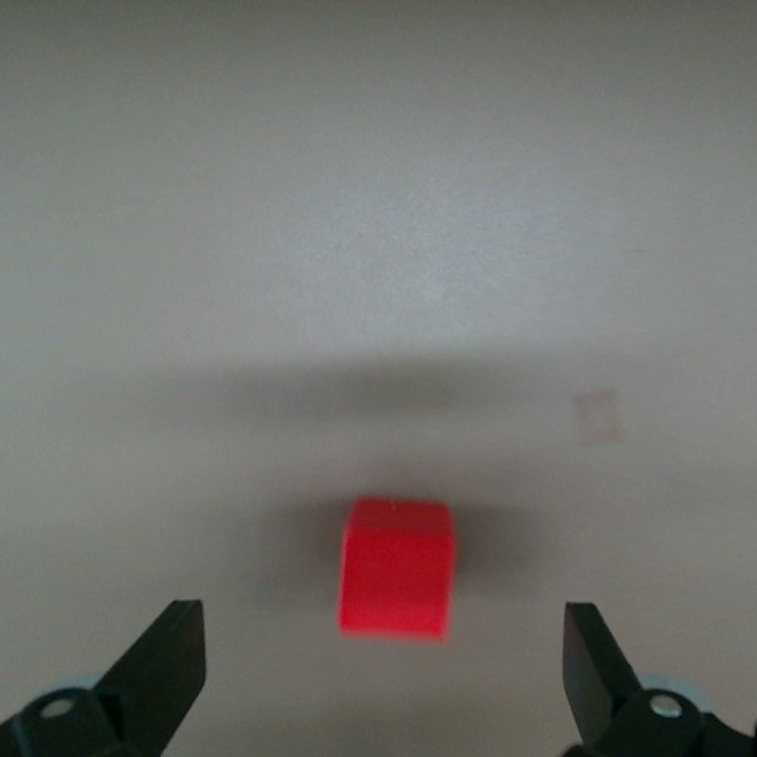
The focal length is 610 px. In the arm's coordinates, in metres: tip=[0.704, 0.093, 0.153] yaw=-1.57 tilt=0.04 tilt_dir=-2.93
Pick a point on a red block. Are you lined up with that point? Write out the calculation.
Red block: at (396, 540)
Spot straight below the gripper: (402, 465)
Offset right in the picture ≈ -0.001 m
Offset up in the picture ≈ -0.020 m
Picture right, in the arm's axes = (cos(yaw), sin(yaw)) = (cos(-1.57), sin(-1.57)) = (0.001, -1.000)
Picture up, in the arm's axes = (-sin(yaw), cos(yaw)) = (1.000, 0.001)
Move = offset right × picture right + offset up × picture up = -0.001 × (0.001, -1.000) + (-0.020) × (1.000, 0.001) = (-0.020, 0.001) m
Goal = tip + move = (0.704, 0.093) + (-0.020, 0.001) = (0.684, 0.094) m
Length of the move = √((-0.020)² + 0.001²) = 0.02002 m
Lined up (within 0.02 m)? 0.02002 ≥ 0.02, so no
